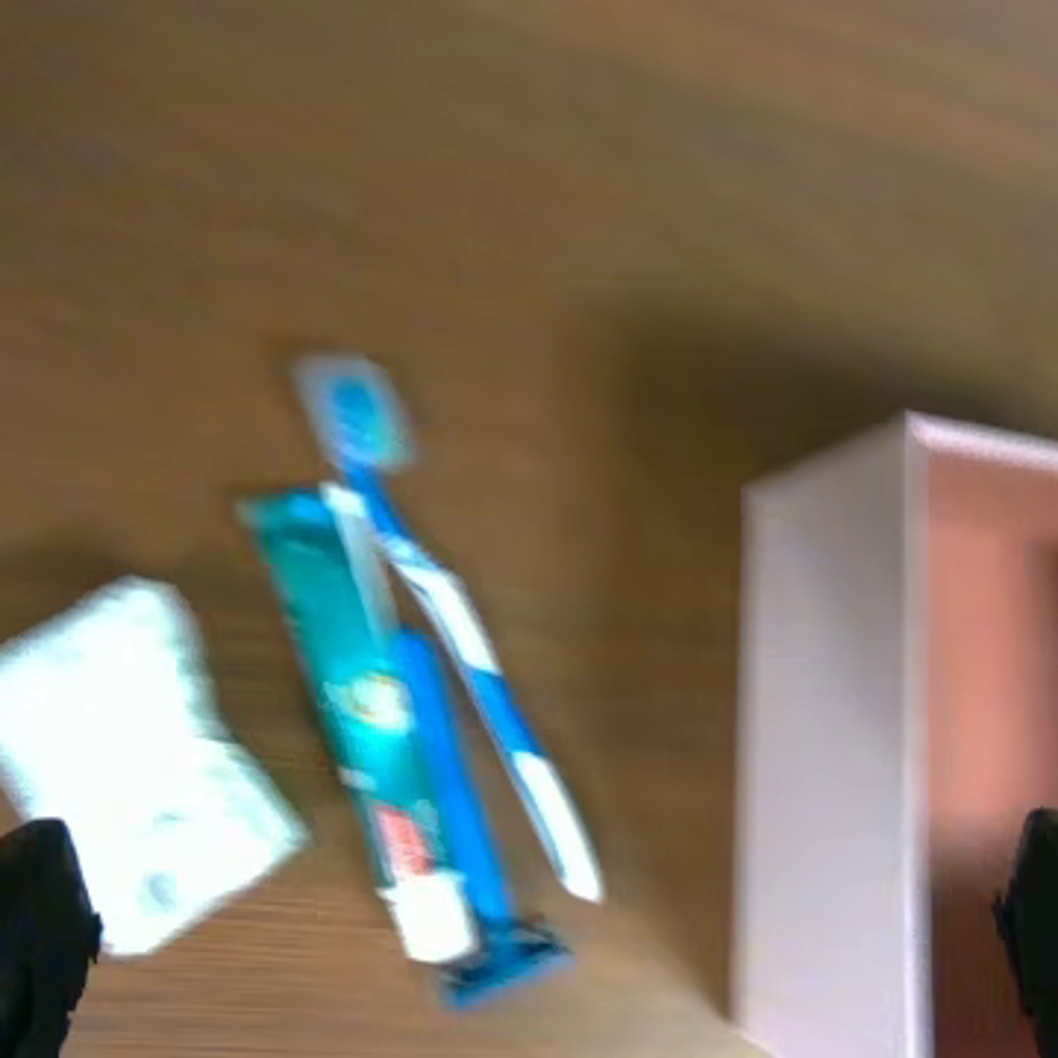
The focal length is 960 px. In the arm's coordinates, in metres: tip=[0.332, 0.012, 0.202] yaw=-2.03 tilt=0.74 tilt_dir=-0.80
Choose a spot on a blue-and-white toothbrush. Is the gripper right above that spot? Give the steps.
Blue-and-white toothbrush: at (354, 409)
Spot straight below the gripper: (344, 791)
Error right in the image ≈ -0.005 m
Error up in the image ≈ 0.120 m
Image right, in the arm's axes = (cos(yaw), sin(yaw)) = (cos(-2.03), sin(-2.03)) = (-0.443, -0.896)
Image up, in the arm's axes = (-sin(yaw), cos(yaw)) = (0.896, -0.443)
Move = error right × image right + error up × image up = -0.005 × (-0.443, -0.896) + 0.120 × (0.896, -0.443) = (0.110, -0.049) m
Goal = tip + move = (0.332, 0.012) + (0.110, -0.049) = (0.442, -0.037) m
Length of the move = √(0.110² + (-0.049)²) = 0.120 m
Lined up (within 0.02 m)? 0.120 ≥ 0.02, so no
